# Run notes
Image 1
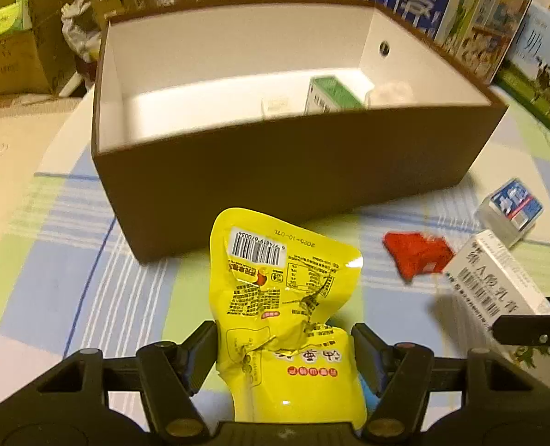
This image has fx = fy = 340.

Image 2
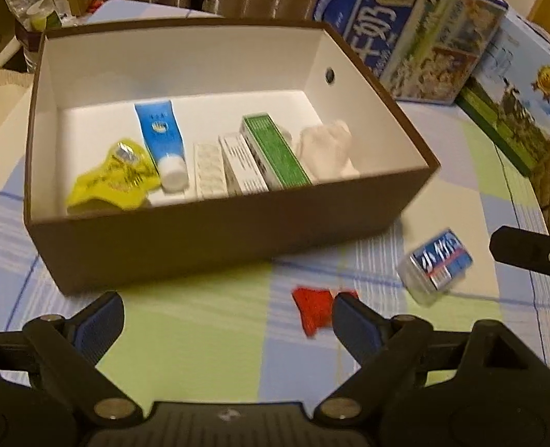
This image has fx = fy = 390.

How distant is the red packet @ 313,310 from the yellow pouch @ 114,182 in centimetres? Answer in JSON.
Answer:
{"answer_cm": 22}
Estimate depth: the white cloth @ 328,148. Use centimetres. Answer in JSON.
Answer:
{"answer_cm": 41}
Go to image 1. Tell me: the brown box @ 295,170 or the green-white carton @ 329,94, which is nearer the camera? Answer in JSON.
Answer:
{"answer": "brown box"}
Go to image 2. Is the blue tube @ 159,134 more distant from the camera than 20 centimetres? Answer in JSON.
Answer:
{"answer": true}
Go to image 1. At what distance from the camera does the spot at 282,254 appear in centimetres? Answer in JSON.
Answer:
{"answer_cm": 17}
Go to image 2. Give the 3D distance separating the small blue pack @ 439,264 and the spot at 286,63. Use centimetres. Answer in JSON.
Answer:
{"answer_cm": 32}
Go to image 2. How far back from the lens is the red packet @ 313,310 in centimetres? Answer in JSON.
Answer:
{"answer_cm": 34}
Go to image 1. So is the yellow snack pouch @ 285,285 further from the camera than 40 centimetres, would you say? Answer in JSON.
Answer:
{"answer": false}
